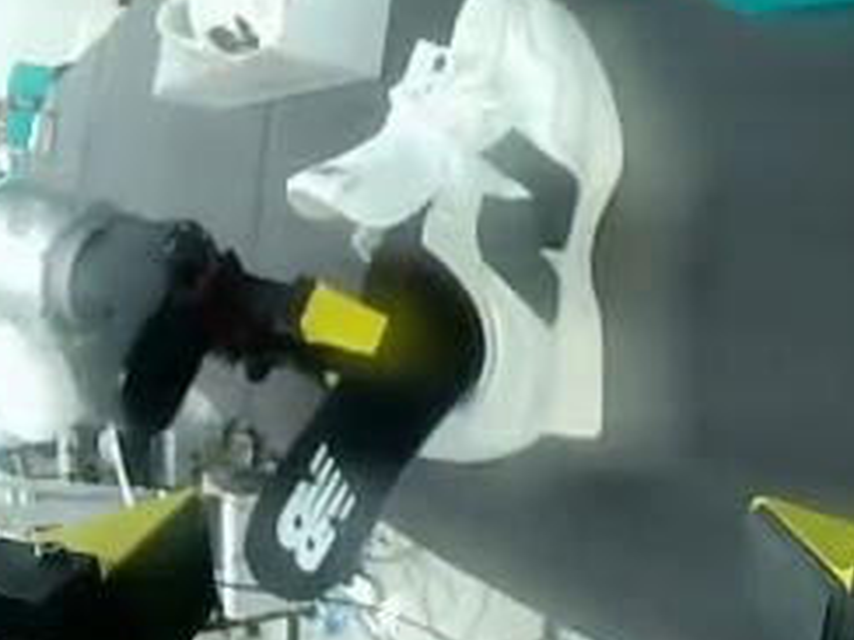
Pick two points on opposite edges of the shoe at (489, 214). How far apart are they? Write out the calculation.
Real size: about 23.9 cm
Opposite edges: (410, 63), (601, 429)
Size in pixels = sqrt((601 - 410)^2 + (429 - 63)^2) = 413 px
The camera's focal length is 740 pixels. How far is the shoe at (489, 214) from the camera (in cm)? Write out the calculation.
Distance = focal length * real size / size in pixels = 740 * 23.9 / 413 = 42.8 cm
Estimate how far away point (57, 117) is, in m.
2.236
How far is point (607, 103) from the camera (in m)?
0.418
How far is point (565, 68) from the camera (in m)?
0.413
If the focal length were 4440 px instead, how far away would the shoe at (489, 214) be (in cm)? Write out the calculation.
Distance = focal length * real size / size in pixels = 4440 * 23.9 / 413 = 256.9 cm
